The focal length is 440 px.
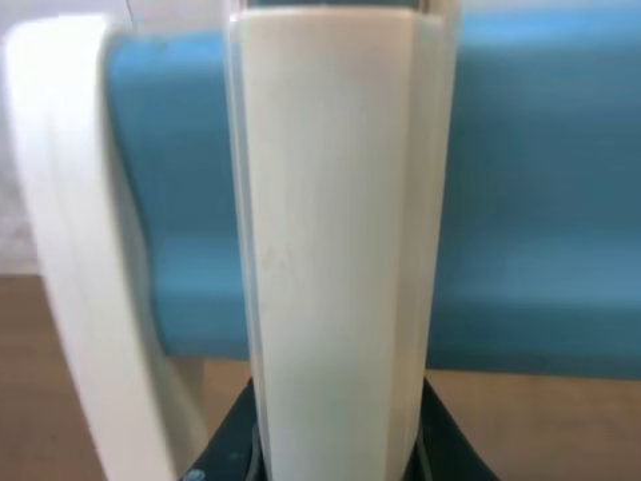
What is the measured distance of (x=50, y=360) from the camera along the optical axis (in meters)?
0.409

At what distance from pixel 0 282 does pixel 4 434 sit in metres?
0.245

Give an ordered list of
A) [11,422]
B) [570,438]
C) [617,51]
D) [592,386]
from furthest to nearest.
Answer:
[11,422], [592,386], [570,438], [617,51]

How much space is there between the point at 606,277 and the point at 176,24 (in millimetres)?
361

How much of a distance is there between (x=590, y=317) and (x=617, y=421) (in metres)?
0.285

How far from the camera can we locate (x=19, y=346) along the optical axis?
0.430 meters

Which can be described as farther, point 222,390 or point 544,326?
point 222,390

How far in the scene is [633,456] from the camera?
26.9cm

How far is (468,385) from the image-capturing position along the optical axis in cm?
32.8

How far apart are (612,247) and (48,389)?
1.434 ft

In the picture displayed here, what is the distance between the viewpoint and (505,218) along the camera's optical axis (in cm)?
7.3

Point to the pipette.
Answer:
[337, 241]

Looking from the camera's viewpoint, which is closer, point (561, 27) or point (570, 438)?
point (561, 27)

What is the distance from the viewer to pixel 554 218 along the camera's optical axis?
7.2 cm

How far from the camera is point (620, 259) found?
0.072 meters

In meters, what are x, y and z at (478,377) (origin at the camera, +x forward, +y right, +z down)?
(0.332, 0.122, 0.106)

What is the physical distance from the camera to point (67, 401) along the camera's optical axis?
14.42 inches

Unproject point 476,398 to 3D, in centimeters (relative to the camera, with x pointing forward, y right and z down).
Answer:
(31.8, 11.5, 11.7)
